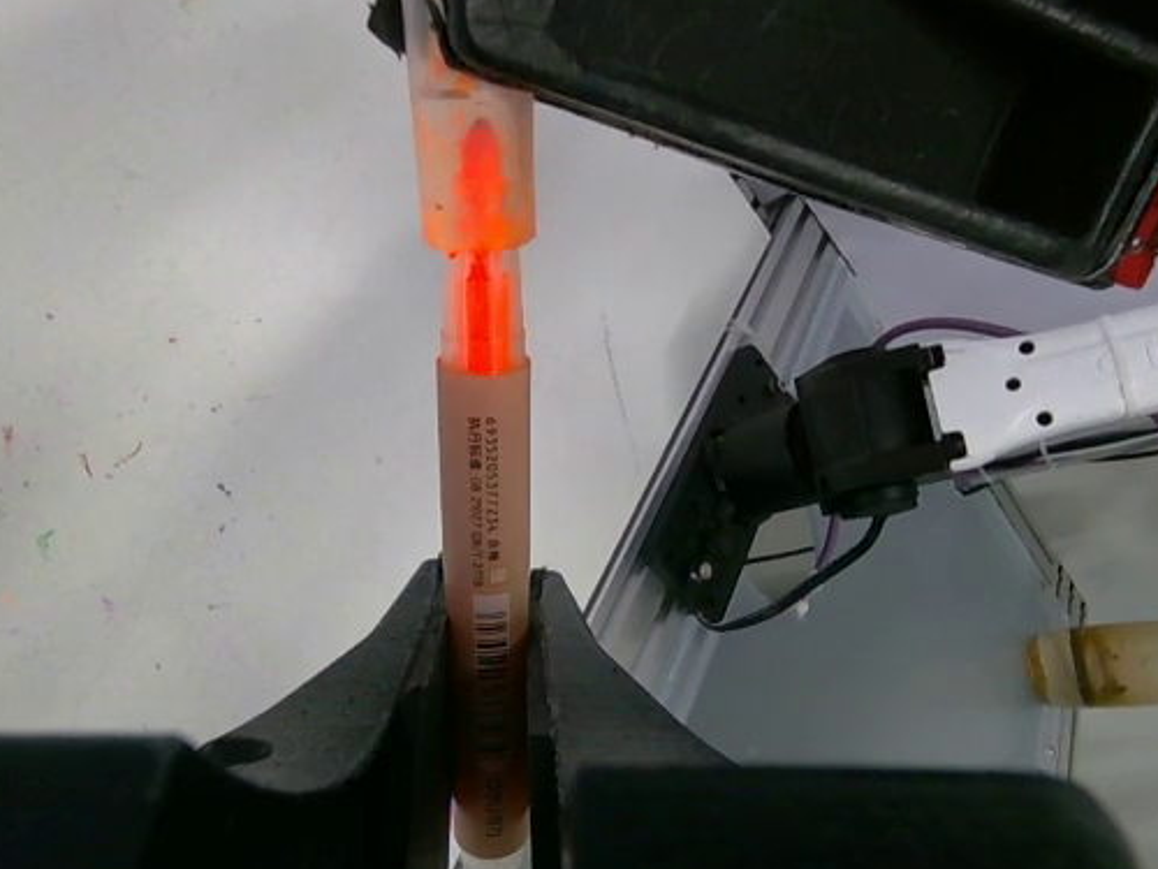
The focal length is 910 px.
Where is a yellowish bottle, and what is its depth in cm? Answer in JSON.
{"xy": [1154, 663], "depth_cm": 76.6}
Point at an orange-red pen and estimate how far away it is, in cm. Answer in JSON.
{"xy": [485, 520], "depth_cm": 10.9}
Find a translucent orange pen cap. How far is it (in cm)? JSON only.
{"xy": [471, 161], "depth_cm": 8.7}
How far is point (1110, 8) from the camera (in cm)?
9.9
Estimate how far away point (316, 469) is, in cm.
39.3
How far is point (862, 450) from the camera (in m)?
0.467
